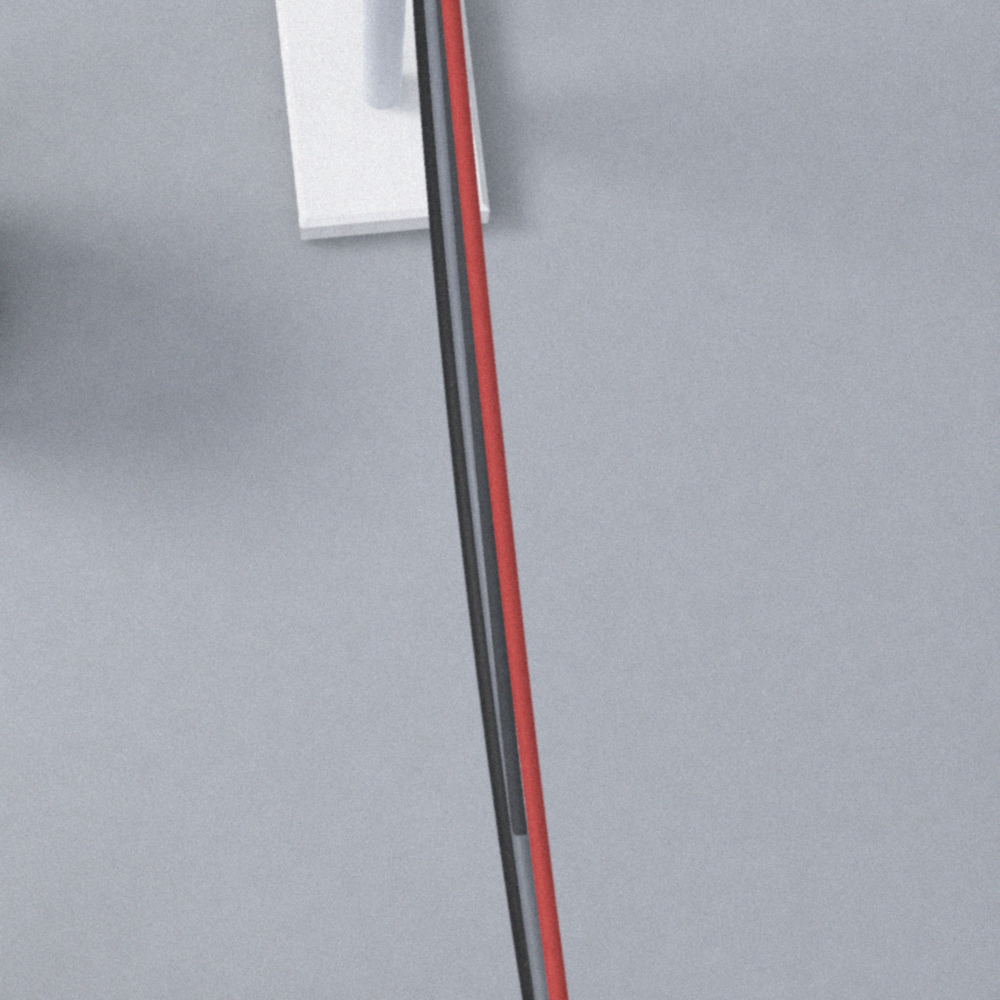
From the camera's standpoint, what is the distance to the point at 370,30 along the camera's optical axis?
0.871m

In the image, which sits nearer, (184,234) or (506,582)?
(506,582)

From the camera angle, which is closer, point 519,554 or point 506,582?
point 506,582

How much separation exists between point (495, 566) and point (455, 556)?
24.1cm

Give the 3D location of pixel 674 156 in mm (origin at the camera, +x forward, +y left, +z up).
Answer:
(943, -53, 104)

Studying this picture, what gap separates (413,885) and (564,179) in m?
0.217

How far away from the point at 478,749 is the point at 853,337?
168mm

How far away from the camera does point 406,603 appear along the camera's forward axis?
0.906 meters

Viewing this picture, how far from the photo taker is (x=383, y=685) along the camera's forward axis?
2.951ft

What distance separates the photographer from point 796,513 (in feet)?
3.012

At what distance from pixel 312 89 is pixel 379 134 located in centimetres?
2.4

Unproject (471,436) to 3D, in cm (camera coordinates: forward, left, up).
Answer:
(69.2, 0.6, 1.4)

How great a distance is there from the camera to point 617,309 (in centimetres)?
93.1

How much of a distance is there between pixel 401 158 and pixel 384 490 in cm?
9.9

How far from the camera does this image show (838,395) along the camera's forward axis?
3.043ft

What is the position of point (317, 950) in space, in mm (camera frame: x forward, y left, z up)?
(880, 51, -127)

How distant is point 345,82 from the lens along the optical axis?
0.928 metres

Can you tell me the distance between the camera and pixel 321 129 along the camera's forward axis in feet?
3.031

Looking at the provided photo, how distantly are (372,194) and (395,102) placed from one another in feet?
0.095

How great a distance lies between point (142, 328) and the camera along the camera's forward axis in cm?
92.2
